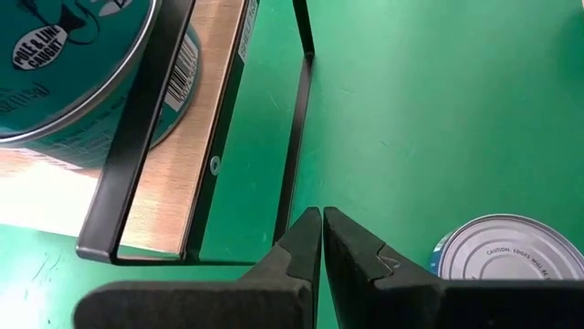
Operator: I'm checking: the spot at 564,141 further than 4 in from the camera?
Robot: yes
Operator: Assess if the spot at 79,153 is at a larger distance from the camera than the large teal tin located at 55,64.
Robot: yes
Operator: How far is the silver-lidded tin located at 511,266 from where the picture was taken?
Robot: 6.9 in
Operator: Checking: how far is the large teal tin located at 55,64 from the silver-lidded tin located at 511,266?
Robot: 9.1 in
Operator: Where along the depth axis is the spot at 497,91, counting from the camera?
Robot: 9.6 in
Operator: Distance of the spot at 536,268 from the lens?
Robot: 6.8 in
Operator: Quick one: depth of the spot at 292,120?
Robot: 10.5 in
